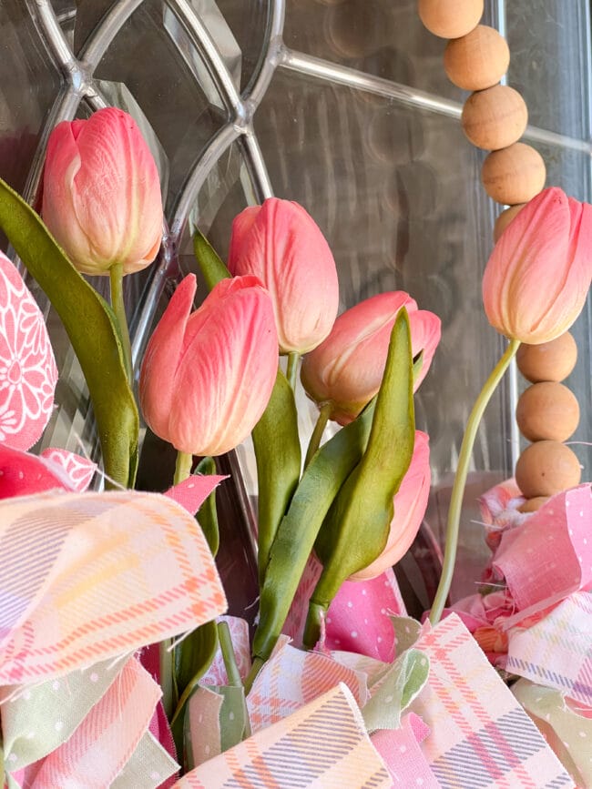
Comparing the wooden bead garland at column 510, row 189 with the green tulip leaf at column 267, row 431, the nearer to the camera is the green tulip leaf.
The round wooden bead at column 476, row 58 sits 49 cm from the camera.
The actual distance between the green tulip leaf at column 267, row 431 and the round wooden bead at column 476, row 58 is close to 17 cm.
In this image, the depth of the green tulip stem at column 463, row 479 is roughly 44 cm.
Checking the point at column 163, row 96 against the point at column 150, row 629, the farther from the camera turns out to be the point at column 163, row 96.
